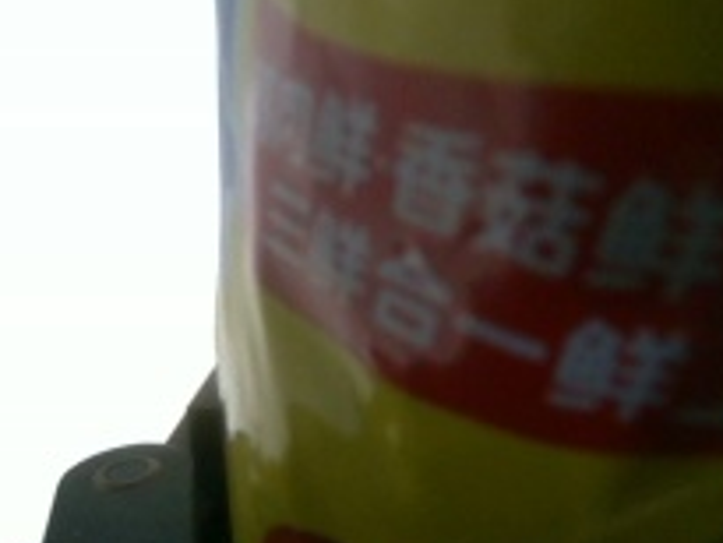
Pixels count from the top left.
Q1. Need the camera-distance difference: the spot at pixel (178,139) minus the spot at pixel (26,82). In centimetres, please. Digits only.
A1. 9

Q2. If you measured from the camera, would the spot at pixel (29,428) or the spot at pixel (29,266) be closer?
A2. spot at pixel (29,266)

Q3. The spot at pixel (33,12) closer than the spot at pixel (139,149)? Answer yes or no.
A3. yes

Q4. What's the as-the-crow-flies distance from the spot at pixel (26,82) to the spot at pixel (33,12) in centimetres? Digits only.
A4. 2

